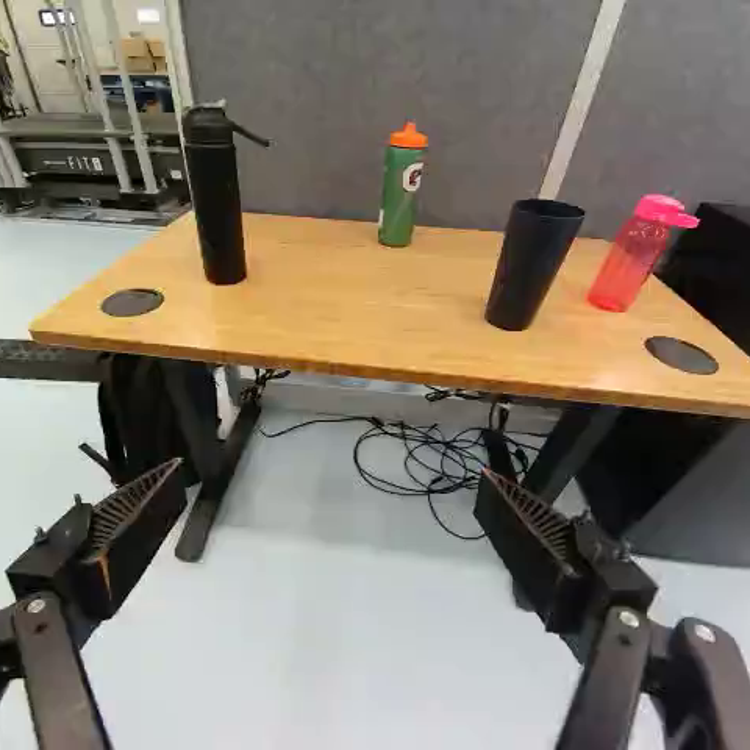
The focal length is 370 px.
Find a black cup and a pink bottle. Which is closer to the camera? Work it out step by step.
Black cup: pixel (532, 267), depth ≈ 49.0 cm
Pink bottle: pixel (635, 258), depth ≈ 56.0 cm
Comparison: 49.0 < 56.0
Answer: black cup
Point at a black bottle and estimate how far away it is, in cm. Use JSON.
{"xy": [216, 202], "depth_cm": 55.5}
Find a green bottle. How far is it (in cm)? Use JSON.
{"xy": [402, 196], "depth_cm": 74.3}
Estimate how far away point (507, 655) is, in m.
0.83
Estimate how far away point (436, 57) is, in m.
0.74
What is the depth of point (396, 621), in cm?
89.0
